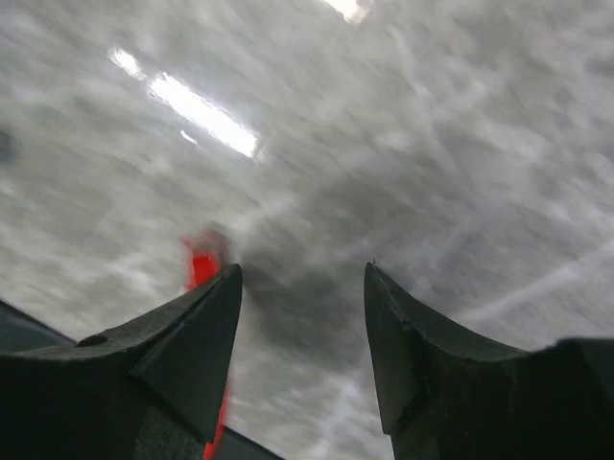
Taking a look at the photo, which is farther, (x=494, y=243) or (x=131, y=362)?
(x=494, y=243)

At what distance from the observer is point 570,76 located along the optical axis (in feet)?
0.395

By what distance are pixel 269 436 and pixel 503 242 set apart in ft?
0.464

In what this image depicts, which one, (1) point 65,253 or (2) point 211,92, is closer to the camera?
(2) point 211,92

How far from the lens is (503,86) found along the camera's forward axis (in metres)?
0.123

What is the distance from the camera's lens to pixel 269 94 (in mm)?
130

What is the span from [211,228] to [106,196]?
0.144ft

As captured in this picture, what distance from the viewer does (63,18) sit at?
128 mm

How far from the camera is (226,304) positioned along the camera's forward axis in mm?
125

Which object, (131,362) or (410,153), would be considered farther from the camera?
(410,153)

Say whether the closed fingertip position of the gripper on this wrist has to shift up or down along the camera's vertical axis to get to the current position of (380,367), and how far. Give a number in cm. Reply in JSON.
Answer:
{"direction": "down", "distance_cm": 2.2}

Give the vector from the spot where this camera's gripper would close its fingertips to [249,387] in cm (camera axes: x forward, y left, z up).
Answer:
(2.6, 2.5, -5.6)

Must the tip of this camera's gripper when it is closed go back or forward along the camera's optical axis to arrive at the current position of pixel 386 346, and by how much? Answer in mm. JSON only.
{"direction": "back", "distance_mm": 50}

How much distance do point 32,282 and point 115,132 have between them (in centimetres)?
8.3

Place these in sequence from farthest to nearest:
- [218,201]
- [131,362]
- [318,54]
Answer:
1. [218,201]
2. [318,54]
3. [131,362]

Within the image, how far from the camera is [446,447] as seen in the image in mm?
63

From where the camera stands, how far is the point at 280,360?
168 mm

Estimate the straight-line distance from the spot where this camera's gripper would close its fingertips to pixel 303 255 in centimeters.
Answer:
0.8

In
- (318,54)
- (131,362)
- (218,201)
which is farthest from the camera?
(218,201)

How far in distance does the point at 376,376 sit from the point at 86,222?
128 mm

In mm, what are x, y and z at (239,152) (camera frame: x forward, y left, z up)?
(138, 27, 27)

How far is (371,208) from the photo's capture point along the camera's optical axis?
0.141m

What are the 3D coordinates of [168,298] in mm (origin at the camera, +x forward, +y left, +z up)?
(162, 63, -30)

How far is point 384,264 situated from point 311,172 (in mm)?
46

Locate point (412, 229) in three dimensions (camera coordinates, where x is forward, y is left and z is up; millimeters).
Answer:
(142, -37, -1)

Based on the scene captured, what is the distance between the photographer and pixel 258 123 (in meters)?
0.134
